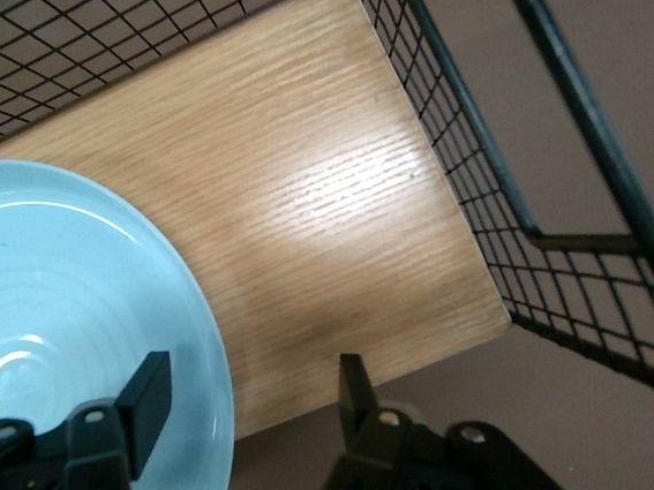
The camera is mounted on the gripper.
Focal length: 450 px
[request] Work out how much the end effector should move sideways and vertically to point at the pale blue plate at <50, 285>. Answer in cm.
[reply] left 8.5, up 2.9
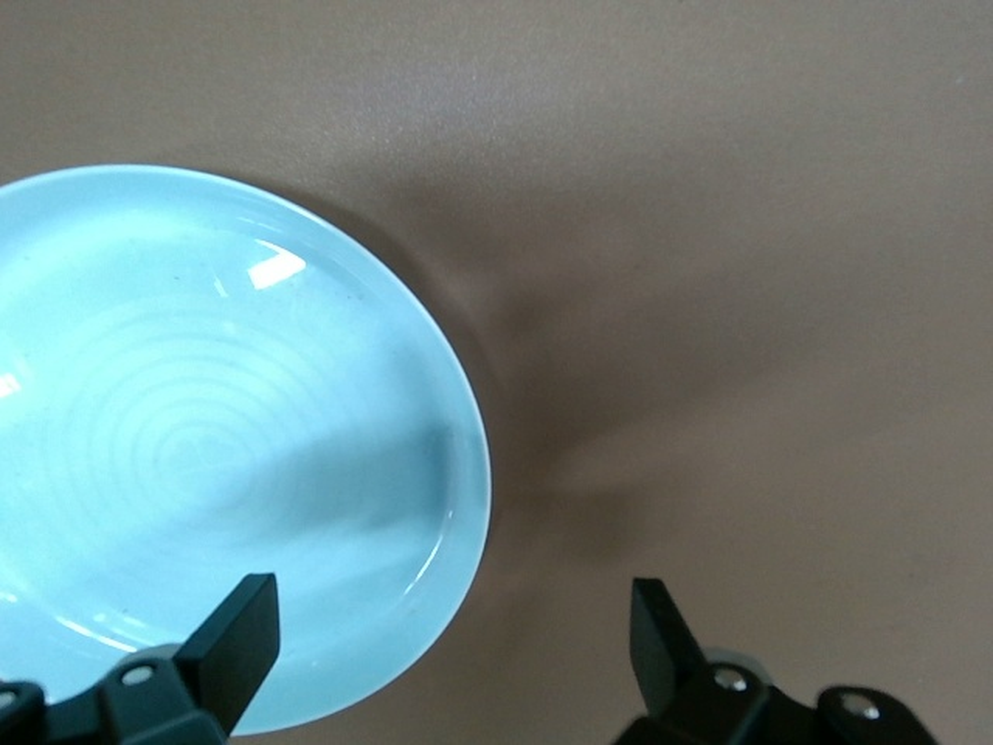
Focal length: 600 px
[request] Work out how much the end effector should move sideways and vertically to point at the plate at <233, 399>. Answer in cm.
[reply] left 7.4, up 4.8
